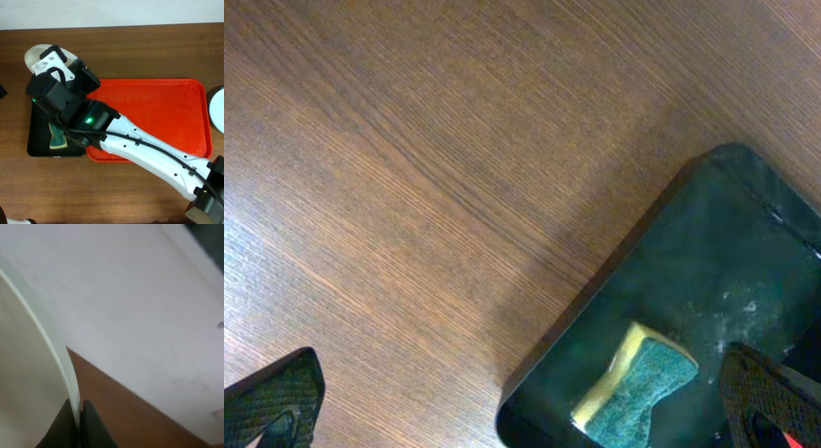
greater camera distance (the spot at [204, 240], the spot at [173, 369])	The spot at [173, 369]
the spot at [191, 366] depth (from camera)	24.3 inches
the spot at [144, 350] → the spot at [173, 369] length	4.6 inches
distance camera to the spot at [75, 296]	18.6 inches
